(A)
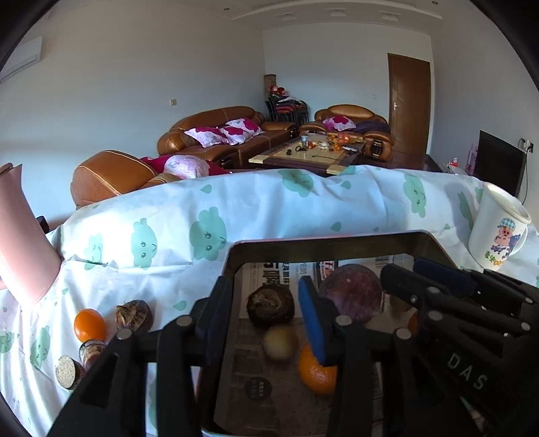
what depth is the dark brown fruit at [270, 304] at 14.8cm
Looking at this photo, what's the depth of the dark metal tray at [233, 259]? 17.4cm
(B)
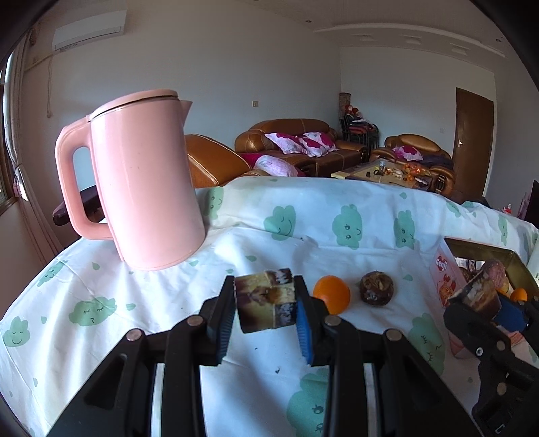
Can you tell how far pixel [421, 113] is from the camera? 263.2cm
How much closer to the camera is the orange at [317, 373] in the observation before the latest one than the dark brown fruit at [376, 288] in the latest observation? 8.1cm
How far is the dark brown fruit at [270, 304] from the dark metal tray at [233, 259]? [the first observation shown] 5.1cm
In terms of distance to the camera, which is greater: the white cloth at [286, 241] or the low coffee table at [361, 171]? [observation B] the low coffee table
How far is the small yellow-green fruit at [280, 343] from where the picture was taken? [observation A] 12.7cm
